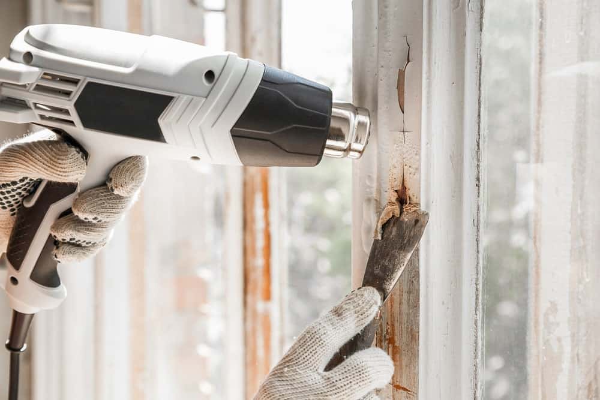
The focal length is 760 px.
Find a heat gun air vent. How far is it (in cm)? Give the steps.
Position in the image: (56, 85)
Opposite edges: (35, 84), (77, 86)
Size in the image = sqrt((77 - 35)^2 + (86 - 84)^2) = 42 px
Actual size ≈ 2.6 cm
Distance = focal length * actual size / size in the image = 760 * 2.6 / 42 = 47.0 cm
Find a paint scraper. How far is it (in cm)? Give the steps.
Position in the image: (386, 268)
Opposite edges: (330, 369), (415, 205)
Size in the image = sqrt((415 - 330)^2 + (369 - 205)^2) = 185 px
Actual size ≈ 11.5 cm
Distance = focal length * actual size / size in the image = 760 * 11.5 / 185 = 47.2 cm
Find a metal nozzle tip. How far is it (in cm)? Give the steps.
Position in the image: (347, 131)
Opposite edges: (341, 158), (353, 104)
Size in the image = sqrt((353 - 341)^2 + (158 - 104)^2) = 55 px
Actual size ≈ 3.4 cm
Distance = focal length * actual size / size in the image = 760 * 3.4 / 55 = 47.0 cm
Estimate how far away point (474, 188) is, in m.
0.479
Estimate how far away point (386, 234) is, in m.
0.482
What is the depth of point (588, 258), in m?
0.440
